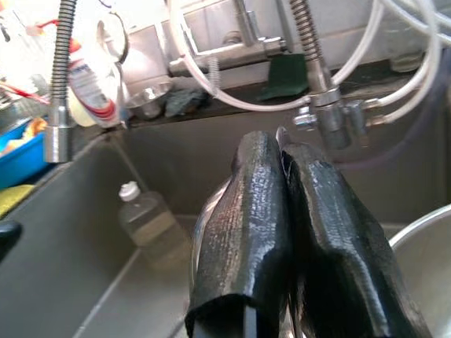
- So how far away from us is the white cap in this picture? Use a full sentence.
- Relative to the camera, the white cap sits at a depth of 49.0 centimetres.
- For a two-finger grasp, how wide is the bottle @ (x=147, y=219)? Use a full sentence.
- Width-wise, the bottle @ (x=147, y=219) comes in at 7.6 centimetres.
- depth from camera for the bottle @ (x=147, y=219)
Use a full sentence.
- Judging by eye, the bottle @ (x=147, y=219) is 51.0 centimetres from the camera.
- Distance between the bottle @ (x=147, y=219) and the white cap @ (x=130, y=192) please
Use a full sentence.
- The distance from the bottle @ (x=147, y=219) to the white cap @ (x=130, y=192) is 5.6 centimetres.
